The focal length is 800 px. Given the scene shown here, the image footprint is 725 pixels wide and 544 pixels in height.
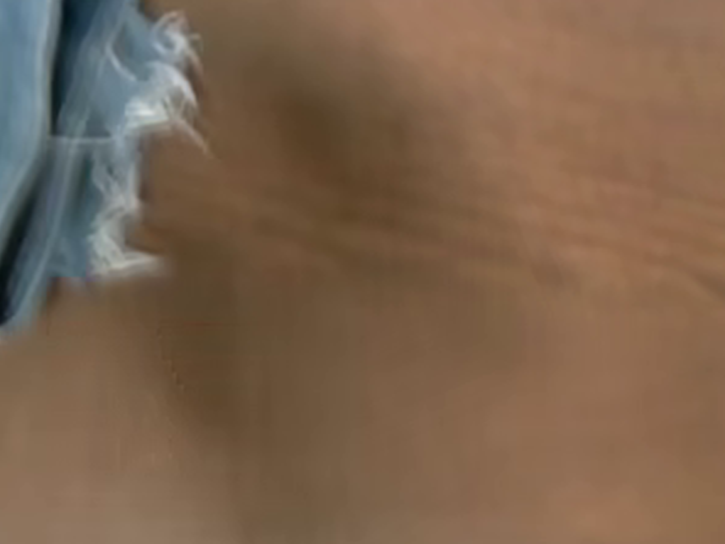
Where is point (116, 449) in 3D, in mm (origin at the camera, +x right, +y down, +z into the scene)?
(-98, 70, 314)

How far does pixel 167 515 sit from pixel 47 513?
0.148ft

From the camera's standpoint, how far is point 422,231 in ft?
1.189

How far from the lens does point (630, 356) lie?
358mm

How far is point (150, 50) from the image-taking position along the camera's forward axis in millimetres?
329

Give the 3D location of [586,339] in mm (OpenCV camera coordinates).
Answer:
(101, 30, 358)

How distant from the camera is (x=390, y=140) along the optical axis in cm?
37.4

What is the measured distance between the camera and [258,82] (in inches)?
14.71

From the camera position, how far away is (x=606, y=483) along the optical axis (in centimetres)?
33.9

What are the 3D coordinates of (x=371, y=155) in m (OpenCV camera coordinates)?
(0.004, -0.054, 0.370)

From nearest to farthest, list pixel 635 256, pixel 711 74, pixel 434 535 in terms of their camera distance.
pixel 434 535 < pixel 635 256 < pixel 711 74

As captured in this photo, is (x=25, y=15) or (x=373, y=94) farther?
(x=373, y=94)

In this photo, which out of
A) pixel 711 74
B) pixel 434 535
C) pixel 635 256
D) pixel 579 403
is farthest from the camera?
pixel 711 74

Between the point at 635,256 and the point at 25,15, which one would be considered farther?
the point at 635,256

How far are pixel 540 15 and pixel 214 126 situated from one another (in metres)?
0.177

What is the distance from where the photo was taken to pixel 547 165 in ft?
1.254

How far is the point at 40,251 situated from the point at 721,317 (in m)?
0.301

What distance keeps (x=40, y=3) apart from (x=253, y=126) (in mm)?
105

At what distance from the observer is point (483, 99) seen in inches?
15.31

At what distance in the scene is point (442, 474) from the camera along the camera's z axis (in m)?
0.330

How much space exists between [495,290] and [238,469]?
0.137 metres

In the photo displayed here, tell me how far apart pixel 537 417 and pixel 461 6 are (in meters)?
0.208

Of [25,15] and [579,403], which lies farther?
[579,403]
